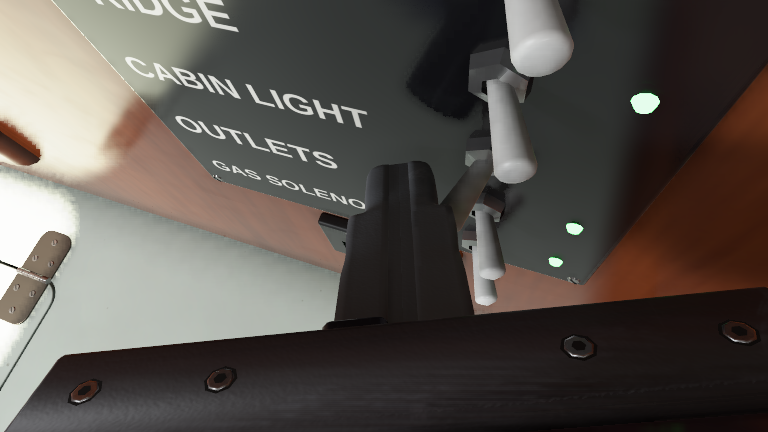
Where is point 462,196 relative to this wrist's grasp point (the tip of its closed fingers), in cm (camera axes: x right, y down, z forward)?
(1.7, 0.3, -1.6)

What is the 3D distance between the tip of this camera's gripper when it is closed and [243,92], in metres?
0.067

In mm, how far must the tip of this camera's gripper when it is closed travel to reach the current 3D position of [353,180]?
54

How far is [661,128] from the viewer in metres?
0.121

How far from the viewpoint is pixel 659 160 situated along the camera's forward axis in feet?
0.433

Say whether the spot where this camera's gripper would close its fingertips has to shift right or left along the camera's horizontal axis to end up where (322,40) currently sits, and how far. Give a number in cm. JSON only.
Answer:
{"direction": "left", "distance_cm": 2.2}

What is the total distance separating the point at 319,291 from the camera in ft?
1.329

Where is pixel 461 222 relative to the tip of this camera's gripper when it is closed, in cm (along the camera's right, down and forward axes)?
(1.6, 1.0, -1.7)

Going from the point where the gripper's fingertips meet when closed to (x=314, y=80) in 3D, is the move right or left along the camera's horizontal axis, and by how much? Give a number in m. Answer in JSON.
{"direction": "left", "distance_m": 0.027}

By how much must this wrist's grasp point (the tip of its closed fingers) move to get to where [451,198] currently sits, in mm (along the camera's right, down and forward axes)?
(14, 3, -16)

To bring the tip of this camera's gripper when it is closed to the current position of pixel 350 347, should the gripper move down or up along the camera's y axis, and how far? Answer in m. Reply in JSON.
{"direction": "down", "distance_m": 0.028}

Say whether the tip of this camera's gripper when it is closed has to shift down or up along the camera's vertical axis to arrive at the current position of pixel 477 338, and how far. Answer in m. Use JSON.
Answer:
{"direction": "down", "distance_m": 0.026}

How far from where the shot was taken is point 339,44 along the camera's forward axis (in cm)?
13.5

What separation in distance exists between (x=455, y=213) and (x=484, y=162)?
0.019m

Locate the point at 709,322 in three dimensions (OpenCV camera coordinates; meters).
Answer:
(0.044, 0.015, 0.069)

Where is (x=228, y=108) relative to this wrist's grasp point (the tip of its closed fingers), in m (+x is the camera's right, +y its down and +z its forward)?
(-0.065, -0.033, 0.029)

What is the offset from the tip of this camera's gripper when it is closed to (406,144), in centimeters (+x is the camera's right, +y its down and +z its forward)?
(0.2, -1.6, 0.7)

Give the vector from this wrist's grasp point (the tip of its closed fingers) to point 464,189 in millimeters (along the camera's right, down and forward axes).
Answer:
(18, 1, -16)
